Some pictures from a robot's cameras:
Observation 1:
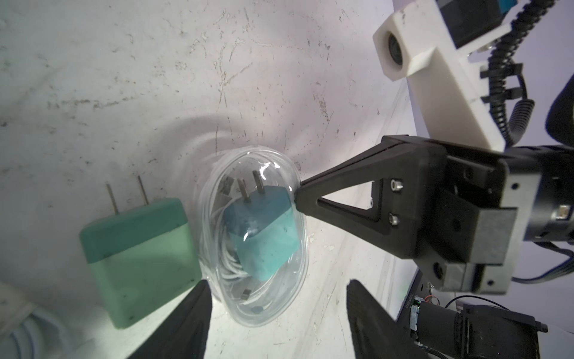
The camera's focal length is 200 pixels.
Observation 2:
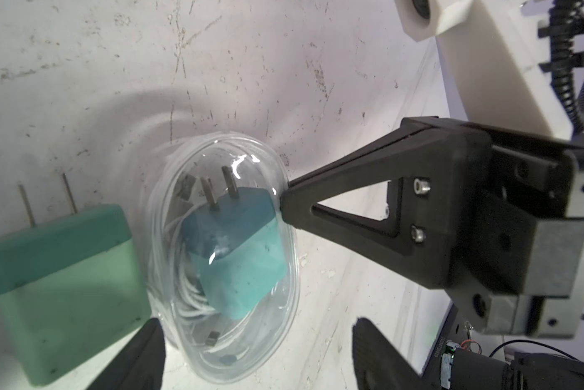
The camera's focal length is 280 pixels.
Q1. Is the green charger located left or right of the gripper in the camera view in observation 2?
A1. Left

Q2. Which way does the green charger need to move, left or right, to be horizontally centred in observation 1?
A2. Right

